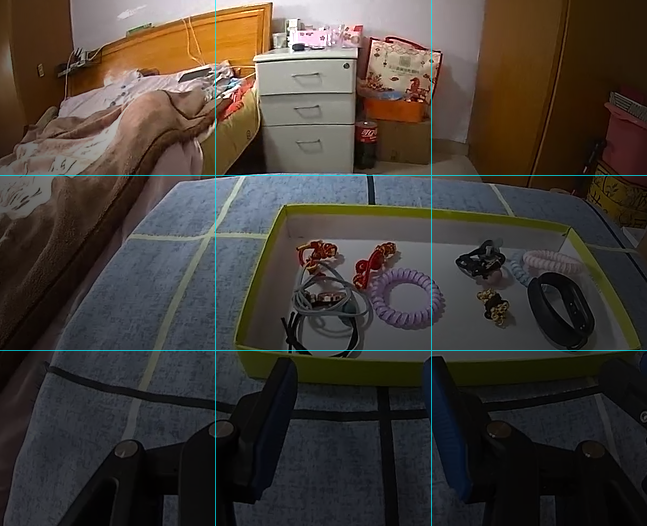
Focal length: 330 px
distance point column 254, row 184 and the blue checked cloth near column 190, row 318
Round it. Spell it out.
twenty centimetres
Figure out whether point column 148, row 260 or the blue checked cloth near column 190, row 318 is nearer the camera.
the blue checked cloth near column 190, row 318
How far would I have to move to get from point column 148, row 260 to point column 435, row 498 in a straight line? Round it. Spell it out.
thirty centimetres
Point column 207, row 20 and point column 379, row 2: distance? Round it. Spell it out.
eighty-five centimetres
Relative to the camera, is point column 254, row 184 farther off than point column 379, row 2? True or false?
false
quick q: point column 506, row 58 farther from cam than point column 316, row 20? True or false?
false
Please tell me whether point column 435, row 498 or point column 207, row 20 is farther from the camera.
point column 207, row 20
